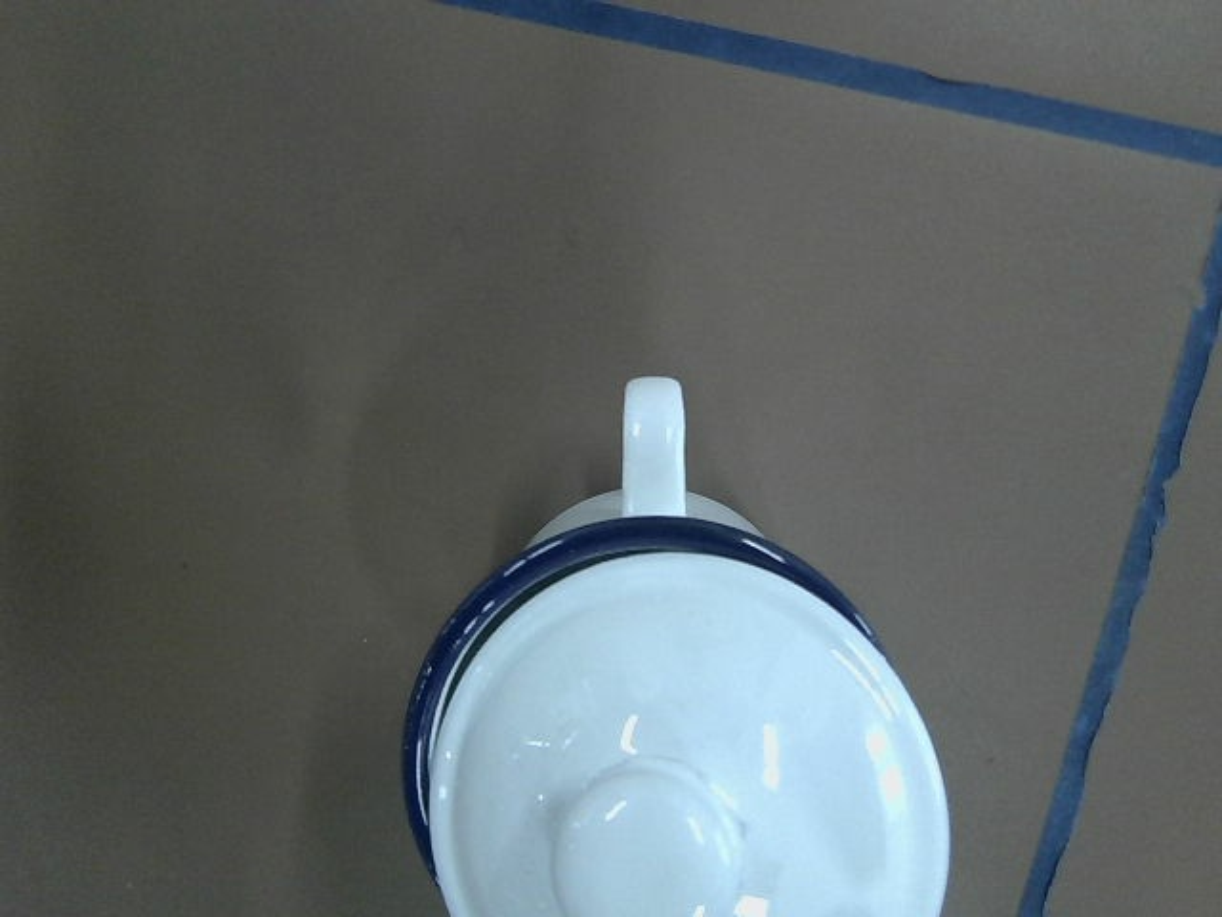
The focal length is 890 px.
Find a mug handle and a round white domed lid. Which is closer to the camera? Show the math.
Mug handle: pixel (655, 476), depth: about 20.6 cm
Round white domed lid: pixel (676, 740), depth: about 15.9 cm
Comparison: 15.9 < 20.6
Answer: round white domed lid
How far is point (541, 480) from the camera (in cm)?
28.3
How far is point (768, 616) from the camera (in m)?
0.164
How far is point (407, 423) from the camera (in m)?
0.282
